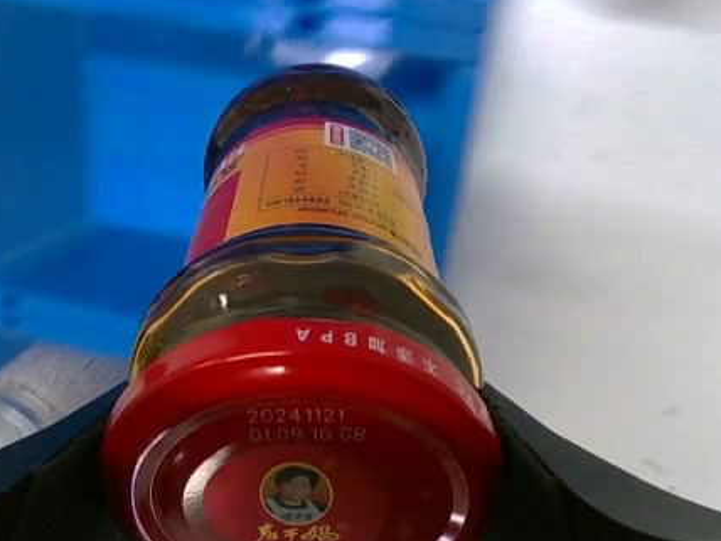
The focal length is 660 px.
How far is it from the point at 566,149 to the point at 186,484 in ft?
0.985

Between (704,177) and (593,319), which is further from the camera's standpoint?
(593,319)

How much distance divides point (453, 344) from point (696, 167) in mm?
284

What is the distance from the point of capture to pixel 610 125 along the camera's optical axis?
0.343 meters

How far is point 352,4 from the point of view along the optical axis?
24.1 cm

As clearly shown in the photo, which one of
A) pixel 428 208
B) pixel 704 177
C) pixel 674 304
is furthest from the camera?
pixel 674 304

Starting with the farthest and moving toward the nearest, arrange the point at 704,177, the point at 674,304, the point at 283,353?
1. the point at 674,304
2. the point at 704,177
3. the point at 283,353

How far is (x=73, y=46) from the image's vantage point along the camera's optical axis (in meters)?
0.366

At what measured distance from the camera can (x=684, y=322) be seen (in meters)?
0.368

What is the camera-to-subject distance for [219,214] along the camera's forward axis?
13.8cm

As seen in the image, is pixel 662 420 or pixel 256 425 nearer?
pixel 256 425

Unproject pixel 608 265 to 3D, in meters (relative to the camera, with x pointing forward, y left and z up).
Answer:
(0.366, -0.136, 0.002)

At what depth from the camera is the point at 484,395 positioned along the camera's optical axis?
128 millimetres

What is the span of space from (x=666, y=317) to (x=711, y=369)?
0.137 feet

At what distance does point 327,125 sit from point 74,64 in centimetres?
27.4

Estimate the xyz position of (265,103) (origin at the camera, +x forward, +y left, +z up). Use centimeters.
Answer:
(17.6, 2.5, 4.4)

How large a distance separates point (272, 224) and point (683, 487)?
0.376 meters

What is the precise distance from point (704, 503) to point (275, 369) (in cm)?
40.4

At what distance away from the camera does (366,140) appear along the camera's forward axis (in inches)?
6.24

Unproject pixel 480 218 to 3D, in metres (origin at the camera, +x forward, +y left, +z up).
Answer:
(0.370, -0.066, 0.028)

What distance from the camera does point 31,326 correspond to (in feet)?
1.024

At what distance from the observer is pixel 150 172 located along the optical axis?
0.394m

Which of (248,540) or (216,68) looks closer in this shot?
(248,540)
